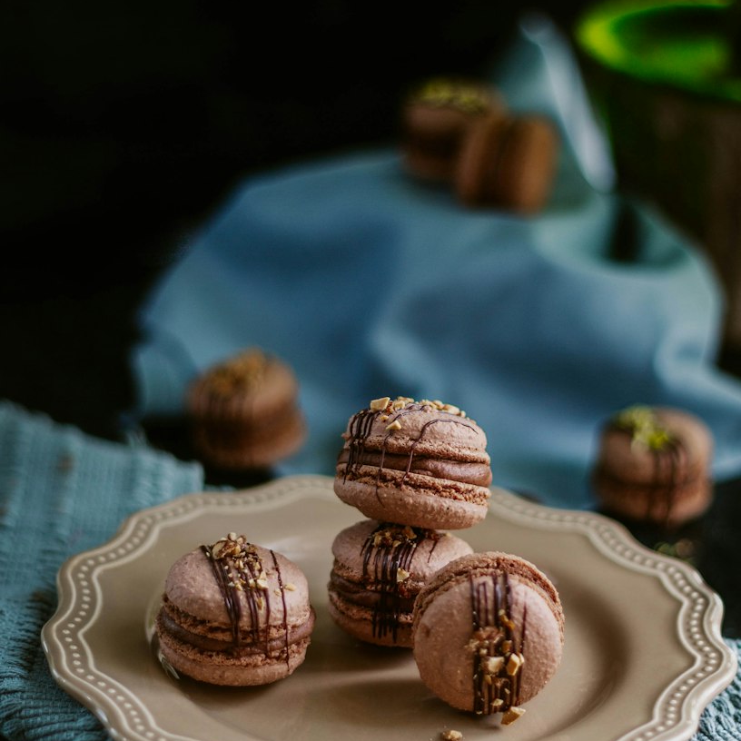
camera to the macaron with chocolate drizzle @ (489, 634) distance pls approx. 61.8 centimeters
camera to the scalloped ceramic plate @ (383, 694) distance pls approx. 64.6 centimeters
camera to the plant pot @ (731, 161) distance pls approx. 96.1 centimeters
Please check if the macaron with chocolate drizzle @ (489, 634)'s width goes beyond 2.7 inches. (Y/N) N
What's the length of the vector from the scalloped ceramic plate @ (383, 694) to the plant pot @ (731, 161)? approx. 39.7 centimeters
